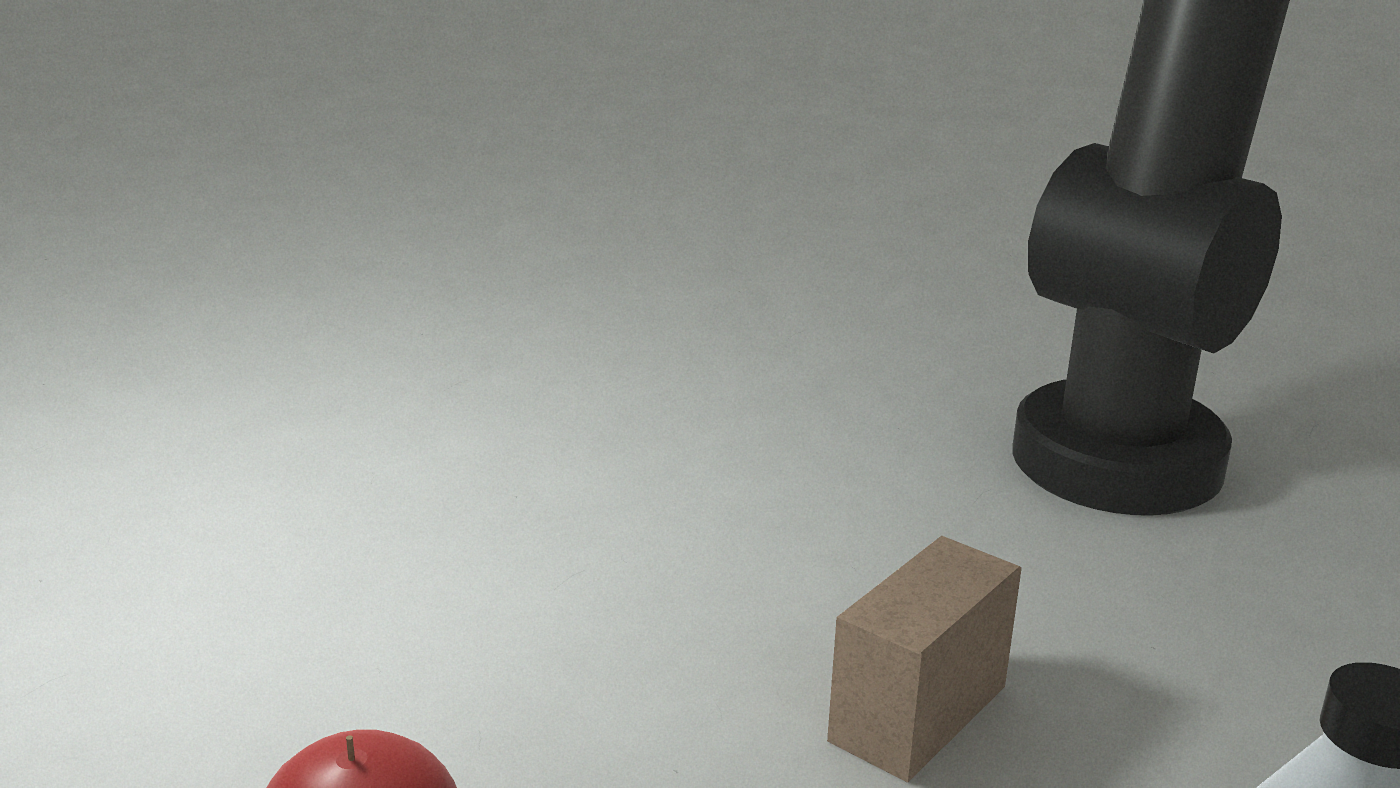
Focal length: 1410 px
- I'd like the distance from the camera to the box at column 921, row 655. In inches, please.
- 24.1 in.
- Is the distance from the camera to the spot at pixel column 1336, row 147 smaller than the distance from the camera to the spot at pixel column 1232, row 206?
- Nope.
- Depth estimate for the spot at pixel column 916, row 454, please. In inches, please.
- 36.6 in.
- Tell me: the spot at pixel column 1038, row 407 or the spot at pixel column 1022, row 624, which is nearer the camera?
- The spot at pixel column 1022, row 624.
